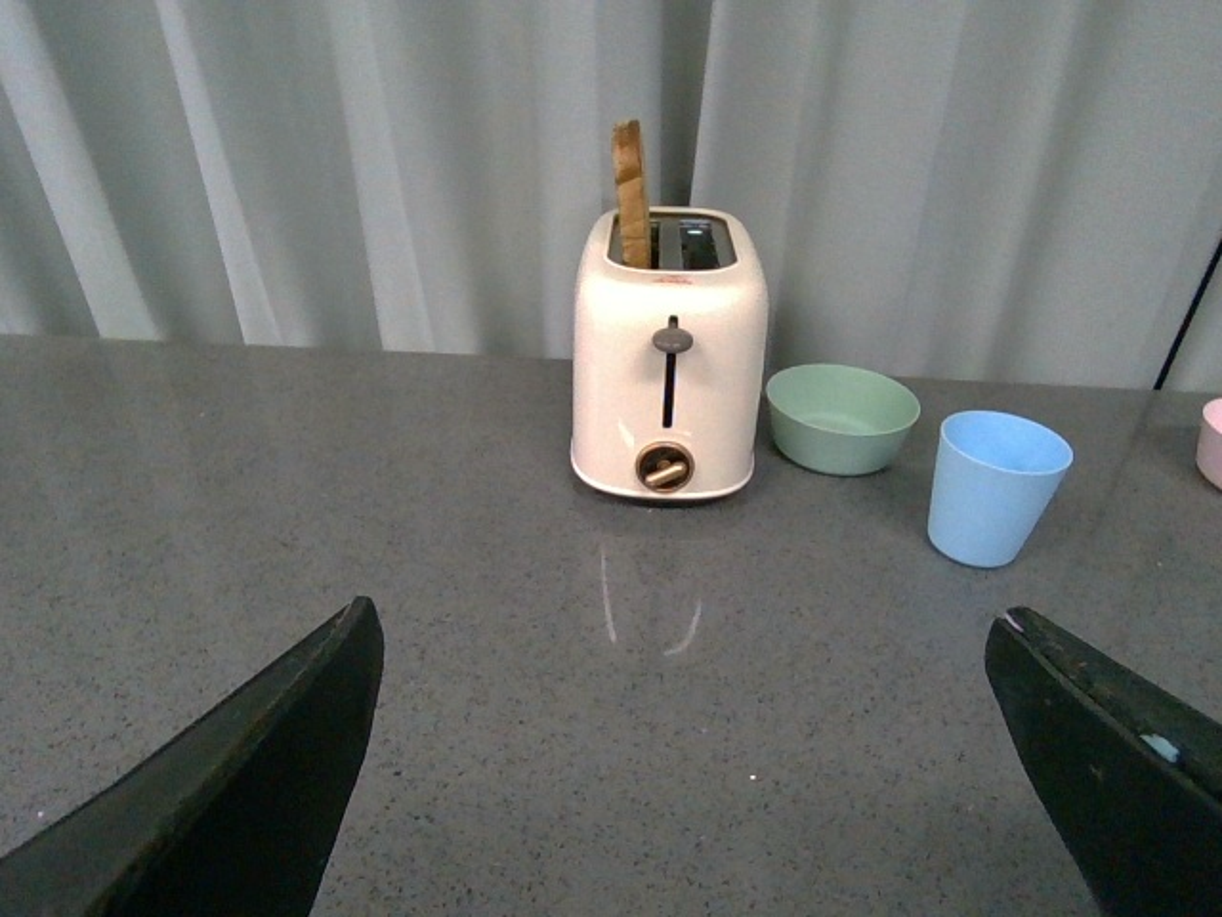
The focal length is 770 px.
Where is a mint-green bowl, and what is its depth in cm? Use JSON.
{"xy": [833, 409], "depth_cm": 66.5}
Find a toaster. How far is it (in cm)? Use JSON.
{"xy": [669, 335], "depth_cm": 46.0}
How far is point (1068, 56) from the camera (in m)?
0.60
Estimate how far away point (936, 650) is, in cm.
43.8
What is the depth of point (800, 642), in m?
0.44
